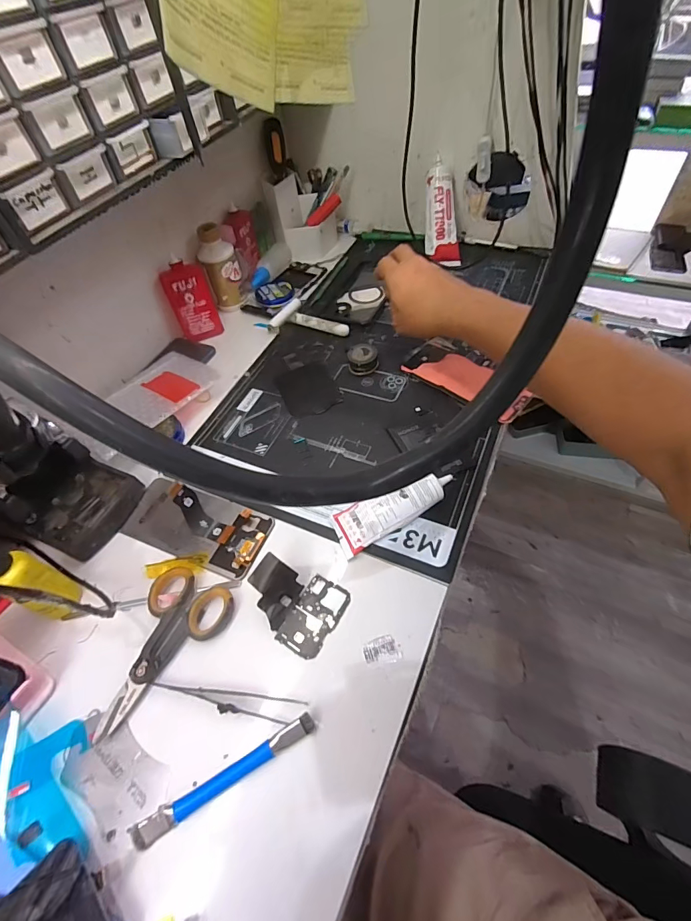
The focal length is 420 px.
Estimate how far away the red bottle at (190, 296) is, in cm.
60.5
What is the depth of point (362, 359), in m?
0.537
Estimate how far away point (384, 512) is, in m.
0.393
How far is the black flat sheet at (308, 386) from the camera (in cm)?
54.2
